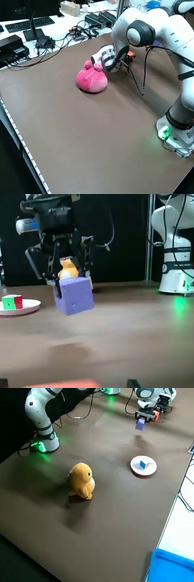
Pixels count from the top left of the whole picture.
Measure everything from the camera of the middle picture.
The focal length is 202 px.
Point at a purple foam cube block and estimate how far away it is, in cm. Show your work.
Location: (74, 295)
Endpoints: (55, 299), (92, 292)
Span in the image = sqrt((92 - 55)^2 + (299 - 292)^2) = 38 px
Physical span ≈ 6.8 cm
Depth = focal length * physical span / span in the image = 202 * 6.8 / 38 = 36.1 cm
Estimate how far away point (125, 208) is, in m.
1.443
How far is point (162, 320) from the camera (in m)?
0.545
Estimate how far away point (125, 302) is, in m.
0.793
